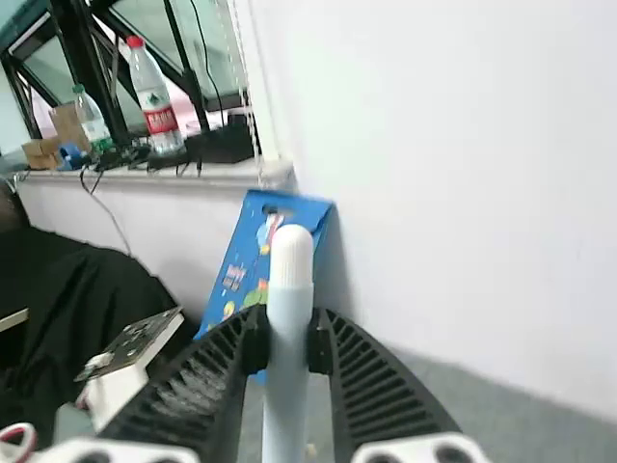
**How far off is the surface at (363, 404) from whoever took this picture? Roughly is fine.**
The surface at (363, 404) appears at a camera distance of 9 centimeters.

**Estimate how far from the lens the surface at (420, 19) is. Roughly is fine.**
From where the picture was taken, the surface at (420, 19) is about 45 centimeters away.

**For this photo, is the surface at (560, 166) or the surface at (76, 52) closer to the camera?**
Between the surface at (560, 166) and the surface at (76, 52), the one closer to the camera is the surface at (560, 166).

**Camera distance of the surface at (113, 72)? Roughly is fine.**
The depth of the surface at (113, 72) is 160 centimeters.

**Say whether the surface at (152, 292) is located less than 43 centimeters from the camera that shot this. (yes/no)**
No

**I want to know how far the surface at (424, 13) is from the camera. Roughly is fine.**
The camera sees the surface at (424, 13) at a depth of 44 centimeters.

**Give an estimate of the distance between the surface at (420, 19) and the surface at (152, 292). Roughly is fine.**
Going straight from the surface at (420, 19) to the surface at (152, 292) covers 72 centimeters.

**what's the real distance the surface at (424, 13) to the surface at (113, 72)
Roughly is fine.**
The vector from the surface at (424, 13) to the surface at (113, 72) has a length of 149 centimeters.

